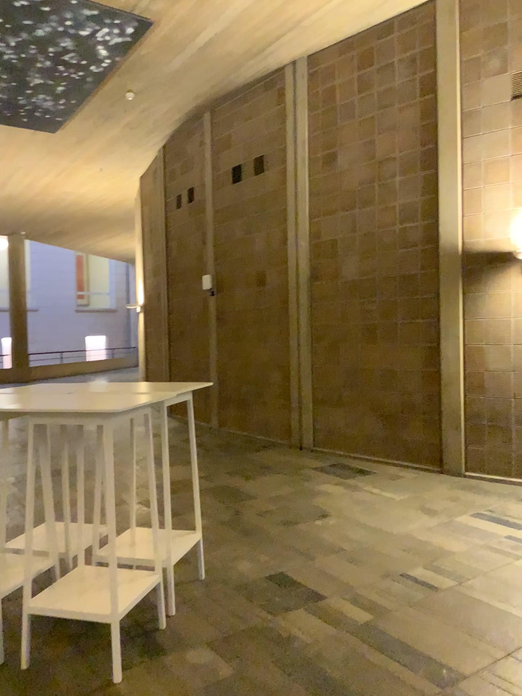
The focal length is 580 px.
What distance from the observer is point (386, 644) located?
8.89 ft

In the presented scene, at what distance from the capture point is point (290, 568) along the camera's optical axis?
357 cm

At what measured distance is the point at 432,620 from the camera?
2.92 meters

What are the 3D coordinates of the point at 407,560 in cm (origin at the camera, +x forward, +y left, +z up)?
(367, -94, -139)

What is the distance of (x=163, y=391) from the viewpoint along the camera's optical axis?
120 inches

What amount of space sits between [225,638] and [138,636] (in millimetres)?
431

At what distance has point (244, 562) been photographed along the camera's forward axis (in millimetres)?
3672

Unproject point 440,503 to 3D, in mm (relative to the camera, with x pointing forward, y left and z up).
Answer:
(4695, -1467, -1321)

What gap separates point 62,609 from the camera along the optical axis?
2525mm

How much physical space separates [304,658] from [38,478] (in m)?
1.74

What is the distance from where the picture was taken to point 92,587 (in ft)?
8.90

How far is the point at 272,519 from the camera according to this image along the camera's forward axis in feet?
14.6

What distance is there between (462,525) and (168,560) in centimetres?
232

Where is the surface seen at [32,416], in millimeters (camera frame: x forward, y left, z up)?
(2779, 1093, -364)

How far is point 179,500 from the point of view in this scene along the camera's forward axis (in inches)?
186
